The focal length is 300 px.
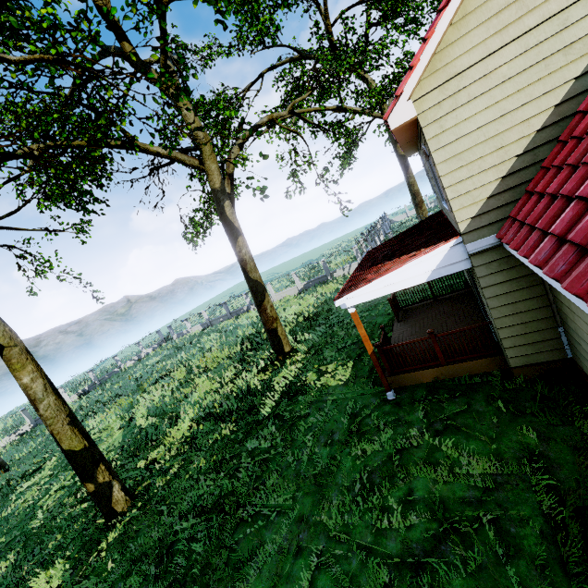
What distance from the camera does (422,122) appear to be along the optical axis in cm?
571

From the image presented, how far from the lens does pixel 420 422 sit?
6.90 meters

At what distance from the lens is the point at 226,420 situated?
11397mm

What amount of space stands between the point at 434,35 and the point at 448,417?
24.4ft

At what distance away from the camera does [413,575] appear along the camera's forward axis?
4275 millimetres

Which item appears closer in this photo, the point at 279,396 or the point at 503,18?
the point at 503,18

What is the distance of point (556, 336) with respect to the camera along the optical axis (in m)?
6.11

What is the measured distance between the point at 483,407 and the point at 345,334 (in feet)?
25.7

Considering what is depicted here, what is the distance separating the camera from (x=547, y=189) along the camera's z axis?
4.48 m

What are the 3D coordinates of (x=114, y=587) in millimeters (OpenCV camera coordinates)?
(-3936, 6422, 6492)

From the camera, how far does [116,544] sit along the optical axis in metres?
7.51

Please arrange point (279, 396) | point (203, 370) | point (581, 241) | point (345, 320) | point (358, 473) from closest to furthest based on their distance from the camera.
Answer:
point (581, 241) → point (358, 473) → point (279, 396) → point (345, 320) → point (203, 370)

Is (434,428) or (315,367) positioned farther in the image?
(315,367)

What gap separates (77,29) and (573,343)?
14021mm

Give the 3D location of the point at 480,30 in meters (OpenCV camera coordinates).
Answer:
(3.15, -4.45, 4.99)

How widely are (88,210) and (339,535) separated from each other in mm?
14223

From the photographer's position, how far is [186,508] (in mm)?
7755

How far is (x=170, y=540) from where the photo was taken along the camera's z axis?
6994 mm

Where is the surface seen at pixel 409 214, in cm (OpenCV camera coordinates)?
(1930, -1341, 4959)

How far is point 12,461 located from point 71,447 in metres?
18.3

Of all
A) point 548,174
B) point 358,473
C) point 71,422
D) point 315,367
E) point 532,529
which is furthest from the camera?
point 315,367

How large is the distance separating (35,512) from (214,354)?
1080 cm

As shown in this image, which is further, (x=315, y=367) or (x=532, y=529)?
(x=315, y=367)
